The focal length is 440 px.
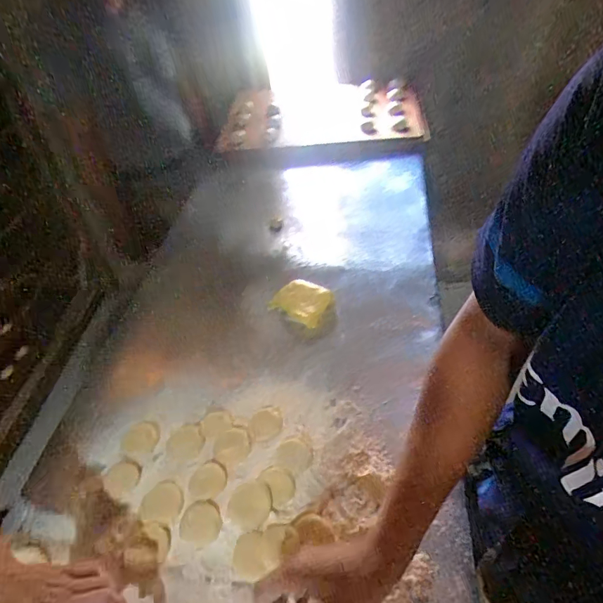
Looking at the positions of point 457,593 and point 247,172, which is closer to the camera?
point 457,593

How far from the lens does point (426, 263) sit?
94.5cm

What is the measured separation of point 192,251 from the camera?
876 millimetres

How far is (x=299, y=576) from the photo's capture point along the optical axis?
1.412ft

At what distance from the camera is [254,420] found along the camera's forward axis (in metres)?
0.690

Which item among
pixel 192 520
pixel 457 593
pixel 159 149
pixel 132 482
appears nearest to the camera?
pixel 457 593

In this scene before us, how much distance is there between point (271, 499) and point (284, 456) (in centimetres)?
6.1

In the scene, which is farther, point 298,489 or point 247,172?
point 247,172

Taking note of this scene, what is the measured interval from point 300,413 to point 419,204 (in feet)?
2.356

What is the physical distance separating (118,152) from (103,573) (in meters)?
0.625

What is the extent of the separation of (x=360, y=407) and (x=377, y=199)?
0.663 meters

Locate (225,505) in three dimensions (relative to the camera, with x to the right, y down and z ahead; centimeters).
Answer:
(-10.1, 27.3, 58.5)

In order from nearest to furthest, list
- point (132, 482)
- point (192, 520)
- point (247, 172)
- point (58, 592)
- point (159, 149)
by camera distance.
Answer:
1. point (58, 592)
2. point (192, 520)
3. point (132, 482)
4. point (159, 149)
5. point (247, 172)

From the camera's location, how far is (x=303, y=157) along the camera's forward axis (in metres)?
1.297

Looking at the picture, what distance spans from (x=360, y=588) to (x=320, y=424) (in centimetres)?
27.9

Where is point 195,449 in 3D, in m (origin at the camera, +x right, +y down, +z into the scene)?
(-0.160, 0.223, 0.660)

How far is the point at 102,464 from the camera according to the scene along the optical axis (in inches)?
26.46

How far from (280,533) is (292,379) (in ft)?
0.809

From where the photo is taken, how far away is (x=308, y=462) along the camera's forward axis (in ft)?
2.070

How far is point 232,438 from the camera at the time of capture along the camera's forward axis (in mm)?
669

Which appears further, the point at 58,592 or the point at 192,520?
the point at 192,520

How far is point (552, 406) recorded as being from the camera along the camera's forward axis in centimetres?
34.7

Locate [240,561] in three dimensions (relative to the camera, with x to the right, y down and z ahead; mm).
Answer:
(-76, 324, 543)
